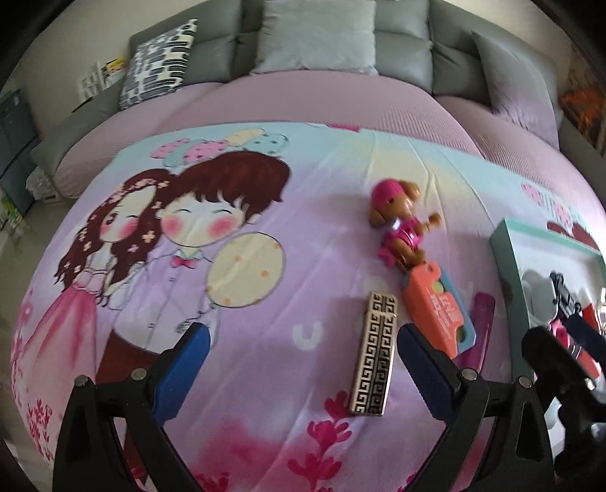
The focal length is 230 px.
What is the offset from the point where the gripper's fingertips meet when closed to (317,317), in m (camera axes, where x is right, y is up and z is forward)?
(0.011, -0.004, 0.023)

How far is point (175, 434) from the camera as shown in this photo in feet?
0.348

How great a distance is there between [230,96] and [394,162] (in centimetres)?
45.9

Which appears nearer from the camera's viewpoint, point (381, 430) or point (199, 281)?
point (381, 430)

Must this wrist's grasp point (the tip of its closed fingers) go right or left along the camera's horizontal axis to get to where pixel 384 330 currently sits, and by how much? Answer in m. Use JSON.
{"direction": "right", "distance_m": 0.052}

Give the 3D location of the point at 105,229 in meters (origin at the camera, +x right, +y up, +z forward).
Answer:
(-0.238, 0.038, 0.206)

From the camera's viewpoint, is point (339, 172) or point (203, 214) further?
point (339, 172)

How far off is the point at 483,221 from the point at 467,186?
5.9 cm

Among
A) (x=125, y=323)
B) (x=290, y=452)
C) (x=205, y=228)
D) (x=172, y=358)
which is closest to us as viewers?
(x=172, y=358)

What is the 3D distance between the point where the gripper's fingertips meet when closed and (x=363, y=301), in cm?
5.2

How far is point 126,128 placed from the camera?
495mm

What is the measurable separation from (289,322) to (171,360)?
3.48 inches

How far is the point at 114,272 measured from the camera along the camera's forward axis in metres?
0.175

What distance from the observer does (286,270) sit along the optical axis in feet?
0.567

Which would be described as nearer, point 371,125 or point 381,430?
point 381,430

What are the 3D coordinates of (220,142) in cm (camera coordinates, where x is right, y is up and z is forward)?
(-11.6, 16.8, 28.6)

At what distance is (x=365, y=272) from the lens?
0.170 m

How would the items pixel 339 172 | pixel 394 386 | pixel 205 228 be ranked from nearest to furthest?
1. pixel 394 386
2. pixel 205 228
3. pixel 339 172

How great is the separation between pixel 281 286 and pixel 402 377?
0.105 metres

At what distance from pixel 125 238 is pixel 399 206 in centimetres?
26.7

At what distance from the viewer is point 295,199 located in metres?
0.210

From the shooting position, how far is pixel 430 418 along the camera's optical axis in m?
0.108

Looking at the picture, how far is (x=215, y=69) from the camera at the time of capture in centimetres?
68.0

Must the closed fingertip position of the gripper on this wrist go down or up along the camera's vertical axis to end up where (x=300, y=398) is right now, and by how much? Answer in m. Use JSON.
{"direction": "down", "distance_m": 0.049}

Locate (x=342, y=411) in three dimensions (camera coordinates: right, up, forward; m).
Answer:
(0.025, -0.091, 0.118)

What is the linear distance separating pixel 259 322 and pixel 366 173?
184 millimetres

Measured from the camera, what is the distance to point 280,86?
452 mm
